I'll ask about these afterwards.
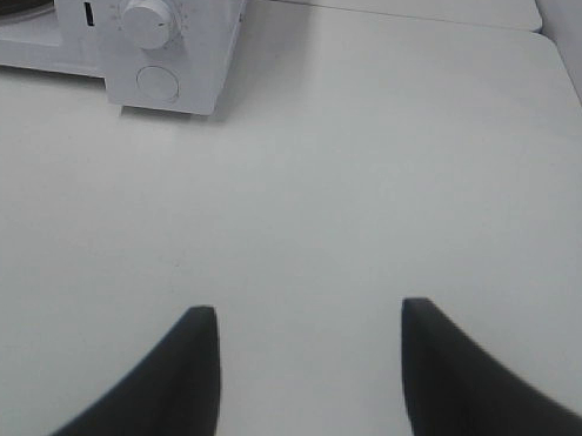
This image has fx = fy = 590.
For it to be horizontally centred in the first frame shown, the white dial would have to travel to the right.
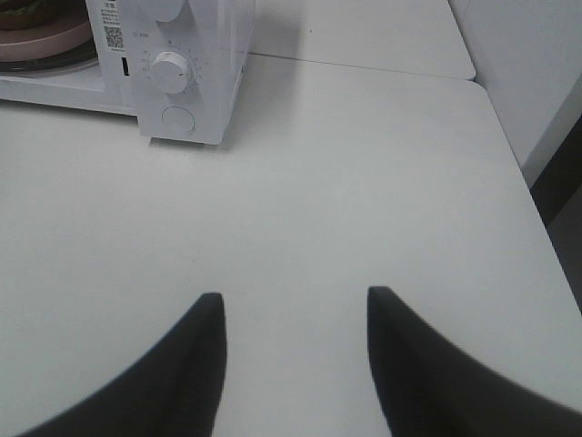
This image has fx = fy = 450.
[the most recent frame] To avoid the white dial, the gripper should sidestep right.
